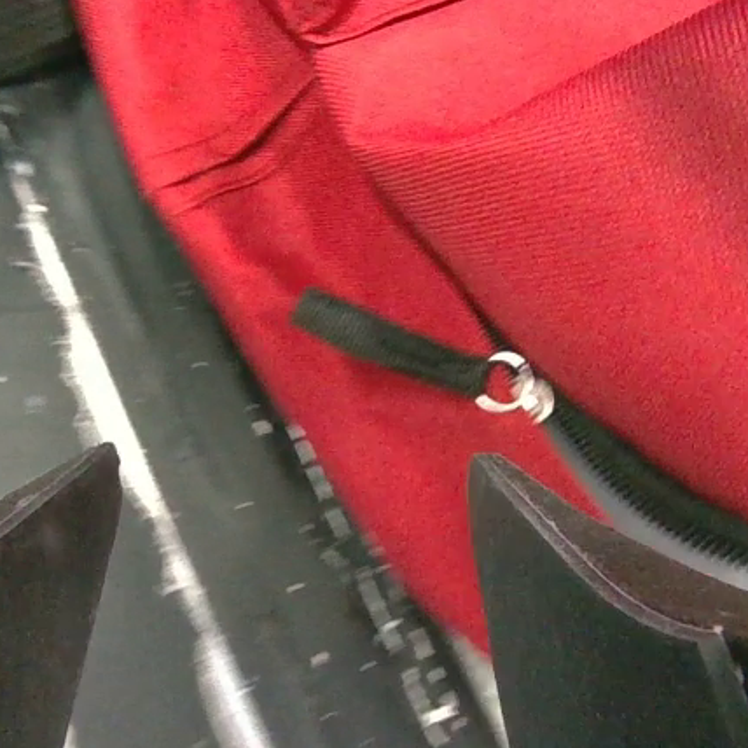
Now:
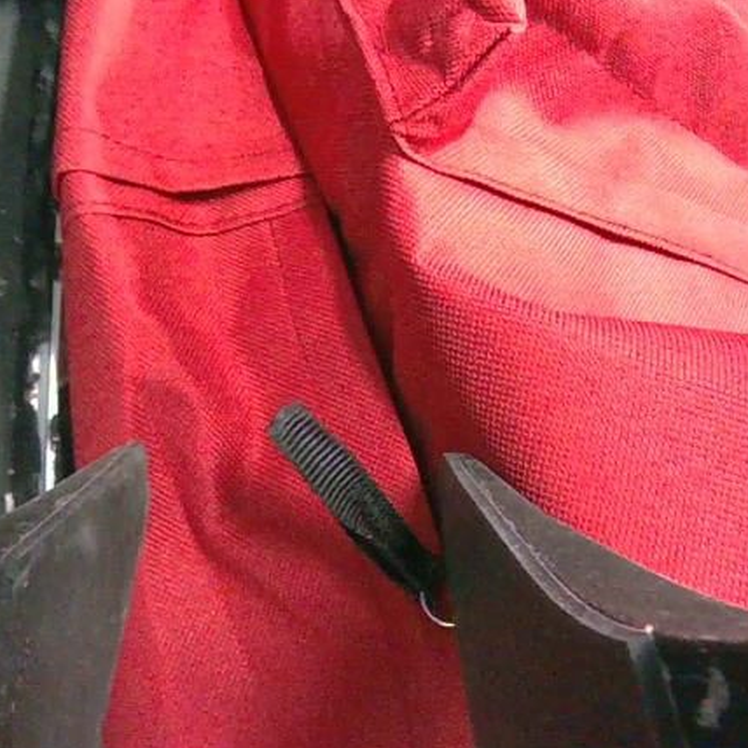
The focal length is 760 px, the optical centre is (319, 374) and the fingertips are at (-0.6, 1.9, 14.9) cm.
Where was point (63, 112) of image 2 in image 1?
[129, 152]
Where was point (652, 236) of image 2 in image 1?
out of view
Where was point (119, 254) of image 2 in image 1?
[210, 232]
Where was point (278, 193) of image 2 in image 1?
[305, 106]
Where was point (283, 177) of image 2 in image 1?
[302, 90]
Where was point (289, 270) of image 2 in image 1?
[327, 169]
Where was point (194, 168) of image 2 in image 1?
[237, 128]
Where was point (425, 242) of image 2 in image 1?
[361, 115]
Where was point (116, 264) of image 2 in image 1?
[209, 242]
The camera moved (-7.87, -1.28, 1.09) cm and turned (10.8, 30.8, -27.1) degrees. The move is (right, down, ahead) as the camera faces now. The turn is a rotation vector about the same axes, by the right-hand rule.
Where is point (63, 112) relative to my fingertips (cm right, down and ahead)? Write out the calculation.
Match in image 1: (129, 152)
Lens distortion: small
With the camera's turn undone = (129, 152) rotated by (-10.8, -30.8, 27.1) degrees = (-247, 72)
Disparity in x = -247 - 63 = -310 px
Pixels from centre = -247 - 319 = -566 px
Depth = (focal length · move right - pixels from centre · move ahead) / disparity = (760 · (-7.87) - (-566) · 1.09) / (-310) = (-5981.2 - (-616.94)) / (-310) = -5364.26 / (-310) = 17.3 cm
Right of the camera = (x - centre x) · depth / focal length = (63 - 319) · 17.3 / 760 = -5.8 cm
Down from the camera = (y - centre y) · depth / focal length = (112 - 374) · 17.3 / 760 = -6.0 cm
Offset = (right, down, depth) - fingertips = (-5.8, -6.0, 17.3) - (-0.6, 1.9, 14.9) = (-5.2, -7.9, 2.4) cm
If I closed now, would that point be between the fingertips? no
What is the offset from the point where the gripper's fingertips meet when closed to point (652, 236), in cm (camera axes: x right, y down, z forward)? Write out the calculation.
Match in image 1: out of view, so can't triangulate
Depth by eye ≈ 18.5 cm
Right of the camera = (x - centre x) · depth / focal length = (652 - 319) · 18.5 / 760 = 8.1 cm
Down from the camera = (y - centre y) · depth / focal length = (236 - 374) · 18.5 / 760 = -3.4 cm
Offset = (right, down, depth) - fingertips = (8.1, -3.4, 18.5) - (-0.6, 1.9, 14.9) = (8.7, -5.3, 3.6) cm
If I closed now, would that point be between the fingertips? no
